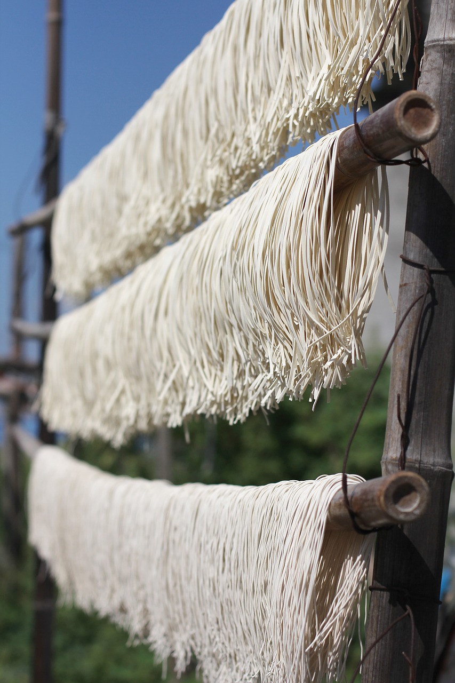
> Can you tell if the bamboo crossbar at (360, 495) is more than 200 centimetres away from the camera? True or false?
false
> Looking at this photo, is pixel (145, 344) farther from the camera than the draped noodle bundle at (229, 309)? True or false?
true
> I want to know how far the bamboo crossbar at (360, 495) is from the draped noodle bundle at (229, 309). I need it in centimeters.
Close to 45 centimetres.
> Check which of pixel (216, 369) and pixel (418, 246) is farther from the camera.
Pixel (216, 369) is farther.
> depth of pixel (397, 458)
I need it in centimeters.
145 centimetres, roughly.
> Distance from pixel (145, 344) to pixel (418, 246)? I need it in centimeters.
Around 78 centimetres.
